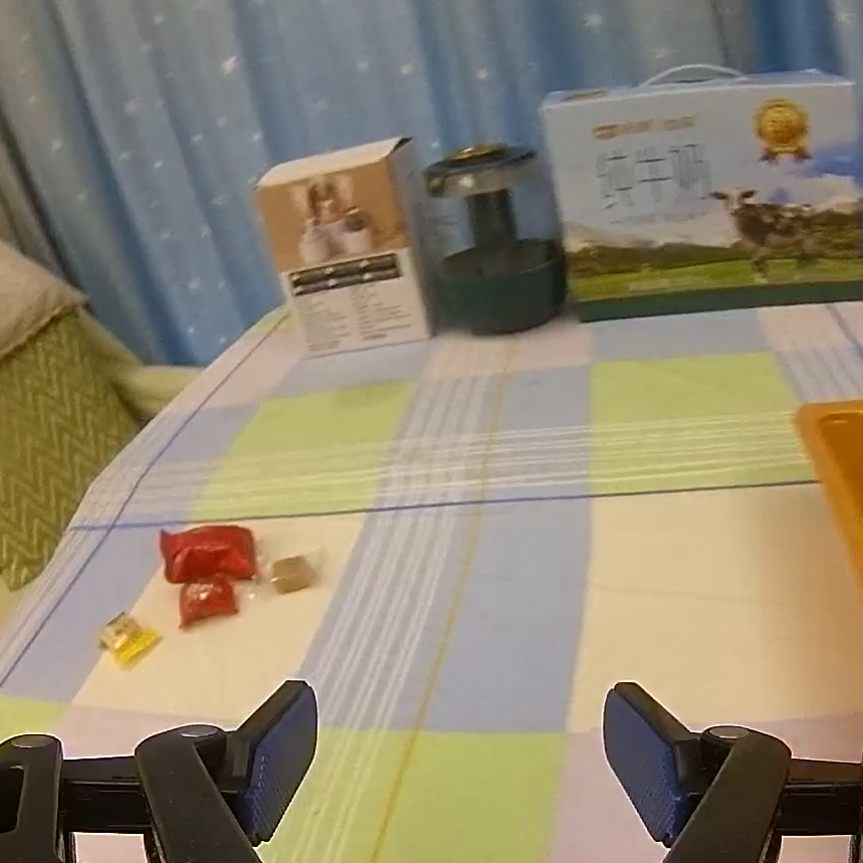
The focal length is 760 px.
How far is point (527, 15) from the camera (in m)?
0.768
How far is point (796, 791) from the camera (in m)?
0.082
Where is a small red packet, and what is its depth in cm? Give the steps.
Location: (208, 550)
Opposite edges: (162, 556), (256, 550)
Size in pixels = √((256 - 162)² + (556 - 550)²) = 94 px
Physical size ≈ 6.1 cm
Distance = focal length × physical size / size in pixels = 760 × 6.1 / 94 = 49.3 cm
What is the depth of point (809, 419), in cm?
36.3
